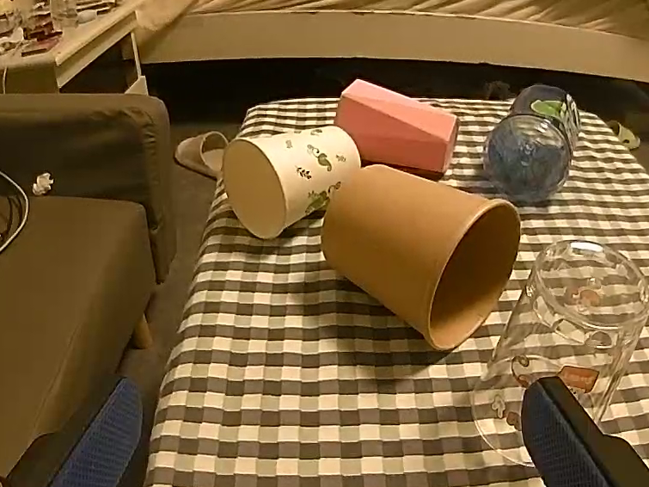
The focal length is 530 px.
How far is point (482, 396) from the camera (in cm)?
27.1
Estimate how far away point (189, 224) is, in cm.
123.0
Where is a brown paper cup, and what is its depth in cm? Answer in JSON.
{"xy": [428, 248], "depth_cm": 25.6}
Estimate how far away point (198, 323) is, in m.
0.31
